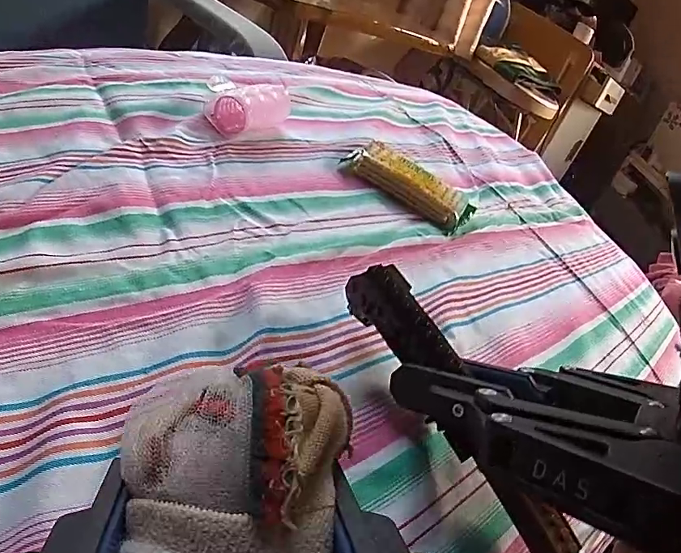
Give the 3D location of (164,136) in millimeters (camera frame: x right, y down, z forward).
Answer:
(-118, -101, 323)

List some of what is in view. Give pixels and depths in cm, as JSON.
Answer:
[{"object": "rolled sock", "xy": [234, 502], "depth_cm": 8.6}]

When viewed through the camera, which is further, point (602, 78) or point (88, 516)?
point (602, 78)

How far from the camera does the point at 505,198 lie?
0.494 m

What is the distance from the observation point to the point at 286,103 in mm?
388

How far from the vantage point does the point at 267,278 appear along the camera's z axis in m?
0.251

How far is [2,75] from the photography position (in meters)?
0.310

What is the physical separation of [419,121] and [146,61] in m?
0.304

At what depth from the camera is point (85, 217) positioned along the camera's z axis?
0.234 meters

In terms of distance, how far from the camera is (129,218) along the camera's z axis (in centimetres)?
24.6

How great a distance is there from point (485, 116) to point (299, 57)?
1151 mm

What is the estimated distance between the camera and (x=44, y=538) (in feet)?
0.377

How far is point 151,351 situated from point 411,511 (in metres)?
0.124

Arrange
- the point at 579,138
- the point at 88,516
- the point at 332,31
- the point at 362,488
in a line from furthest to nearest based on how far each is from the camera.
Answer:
the point at 579,138 → the point at 332,31 → the point at 362,488 → the point at 88,516

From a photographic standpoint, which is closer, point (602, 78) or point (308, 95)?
point (308, 95)

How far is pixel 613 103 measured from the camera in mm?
1862

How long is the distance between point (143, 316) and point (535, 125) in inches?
79.70

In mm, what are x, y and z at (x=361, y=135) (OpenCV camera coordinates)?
(23, -131, 453)
